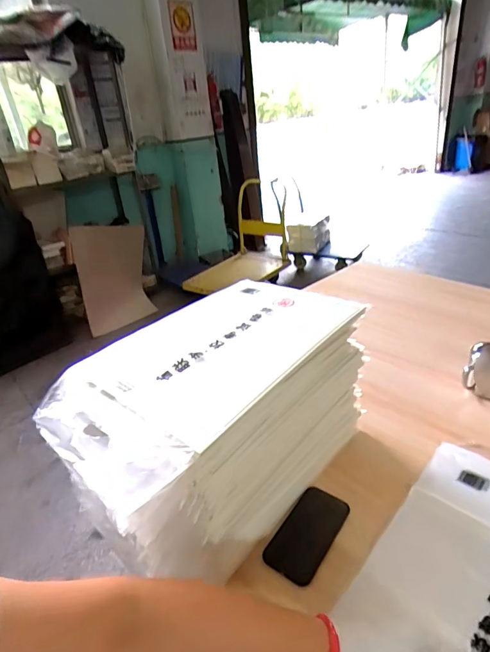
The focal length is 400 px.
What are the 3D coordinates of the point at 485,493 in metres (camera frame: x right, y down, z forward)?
(0.390, 0.272, 0.645)

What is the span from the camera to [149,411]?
475mm

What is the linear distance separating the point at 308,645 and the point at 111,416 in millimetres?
313

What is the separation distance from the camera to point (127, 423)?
1.529 feet

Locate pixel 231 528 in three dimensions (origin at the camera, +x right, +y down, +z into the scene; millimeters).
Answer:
(-19, 273, 534)

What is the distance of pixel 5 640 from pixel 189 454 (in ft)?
0.649

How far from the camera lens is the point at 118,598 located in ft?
1.084

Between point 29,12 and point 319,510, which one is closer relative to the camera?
point 319,510

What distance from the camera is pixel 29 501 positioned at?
1.842 meters

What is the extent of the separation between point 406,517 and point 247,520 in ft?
0.847

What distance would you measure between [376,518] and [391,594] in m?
0.110

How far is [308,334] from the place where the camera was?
0.586 metres

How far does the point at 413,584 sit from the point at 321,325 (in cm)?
37.5

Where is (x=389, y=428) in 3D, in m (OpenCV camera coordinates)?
(0.290, 0.205, 0.796)

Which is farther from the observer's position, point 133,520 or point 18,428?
point 18,428

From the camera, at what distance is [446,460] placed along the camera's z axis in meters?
0.703

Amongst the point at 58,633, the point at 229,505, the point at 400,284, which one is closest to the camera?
the point at 58,633

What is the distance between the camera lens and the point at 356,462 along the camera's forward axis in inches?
28.25

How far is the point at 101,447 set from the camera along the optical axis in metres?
0.436

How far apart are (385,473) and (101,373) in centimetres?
50.4

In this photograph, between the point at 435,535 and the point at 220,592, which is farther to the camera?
the point at 435,535

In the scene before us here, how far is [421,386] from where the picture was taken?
0.896 meters

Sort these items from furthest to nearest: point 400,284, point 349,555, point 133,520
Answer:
point 400,284
point 349,555
point 133,520
